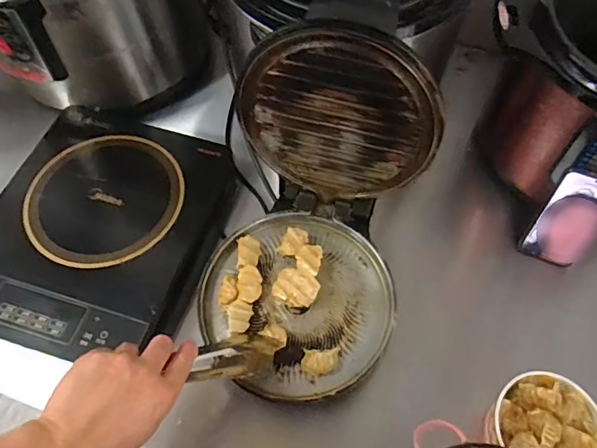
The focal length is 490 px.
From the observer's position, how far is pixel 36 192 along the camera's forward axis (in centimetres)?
70.9

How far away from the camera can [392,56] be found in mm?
508

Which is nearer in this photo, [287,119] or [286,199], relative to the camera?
[287,119]

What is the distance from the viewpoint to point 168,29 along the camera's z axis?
30.00 inches

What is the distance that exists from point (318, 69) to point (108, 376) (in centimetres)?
36.9

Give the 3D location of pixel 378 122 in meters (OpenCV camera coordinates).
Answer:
(0.094, -0.118, 0.567)

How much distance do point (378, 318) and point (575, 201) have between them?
29.8 cm

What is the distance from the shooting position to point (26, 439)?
37.7cm

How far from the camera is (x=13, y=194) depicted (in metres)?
0.721

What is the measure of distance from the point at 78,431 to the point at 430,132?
44.7 cm

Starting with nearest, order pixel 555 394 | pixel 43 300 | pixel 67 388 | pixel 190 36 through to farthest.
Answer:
pixel 67 388, pixel 555 394, pixel 43 300, pixel 190 36

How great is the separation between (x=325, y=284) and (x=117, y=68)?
45.3cm

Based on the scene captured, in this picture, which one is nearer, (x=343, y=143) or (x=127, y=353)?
(x=127, y=353)

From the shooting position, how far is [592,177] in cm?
59.4

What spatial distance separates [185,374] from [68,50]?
0.490 meters

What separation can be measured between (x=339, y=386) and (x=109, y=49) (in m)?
0.568

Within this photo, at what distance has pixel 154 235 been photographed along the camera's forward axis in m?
0.680

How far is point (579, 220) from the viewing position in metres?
0.636

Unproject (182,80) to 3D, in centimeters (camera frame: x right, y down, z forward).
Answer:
(-19.8, -24.8, 85.0)

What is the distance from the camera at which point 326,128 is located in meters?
0.601

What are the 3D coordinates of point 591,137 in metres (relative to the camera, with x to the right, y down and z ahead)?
(0.346, -0.103, 0.566)

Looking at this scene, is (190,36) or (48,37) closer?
(48,37)

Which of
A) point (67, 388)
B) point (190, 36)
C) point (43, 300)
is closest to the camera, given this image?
point (67, 388)
